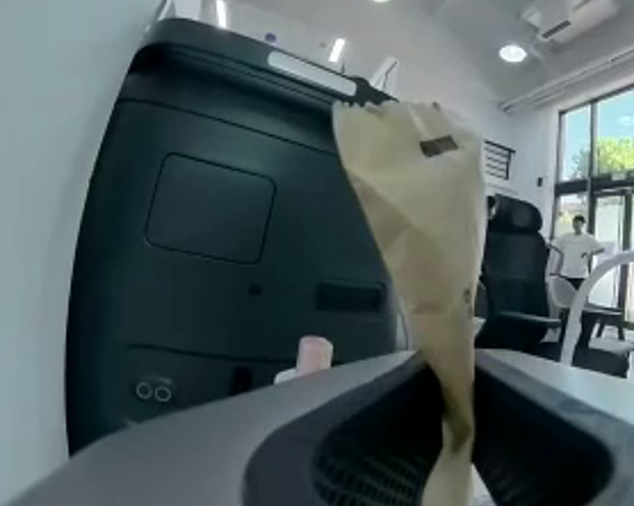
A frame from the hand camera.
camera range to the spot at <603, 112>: 4.27 m.
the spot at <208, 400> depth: 0.50 m.
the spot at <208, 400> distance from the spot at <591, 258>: 5.44 m.
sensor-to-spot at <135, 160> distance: 0.46 m.
